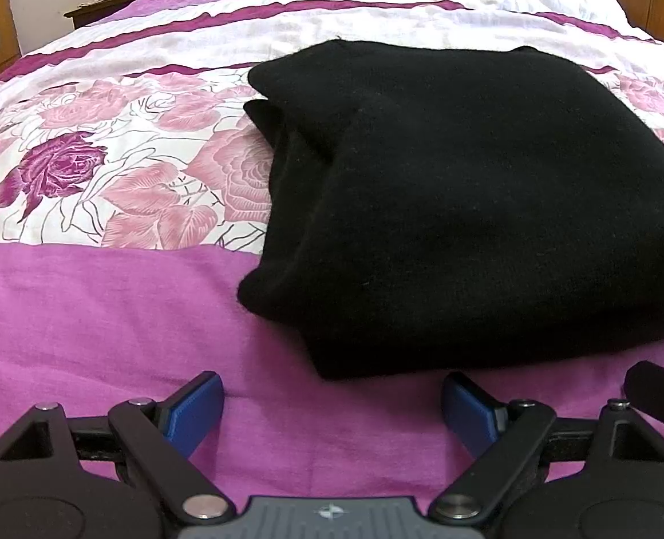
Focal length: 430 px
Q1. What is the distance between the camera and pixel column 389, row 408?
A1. Approx. 14.2 cm.

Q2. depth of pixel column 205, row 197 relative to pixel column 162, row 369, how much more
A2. Approx. 6.5 cm.

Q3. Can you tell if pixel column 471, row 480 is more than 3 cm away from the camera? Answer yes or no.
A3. Yes.

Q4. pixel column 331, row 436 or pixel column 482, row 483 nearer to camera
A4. Pixel column 482, row 483.

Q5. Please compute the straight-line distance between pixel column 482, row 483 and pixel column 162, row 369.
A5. Approx. 12.8 cm.

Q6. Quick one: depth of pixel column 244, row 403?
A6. Approx. 14.6 cm.

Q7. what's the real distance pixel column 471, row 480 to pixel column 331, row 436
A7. Approx. 7.9 cm.

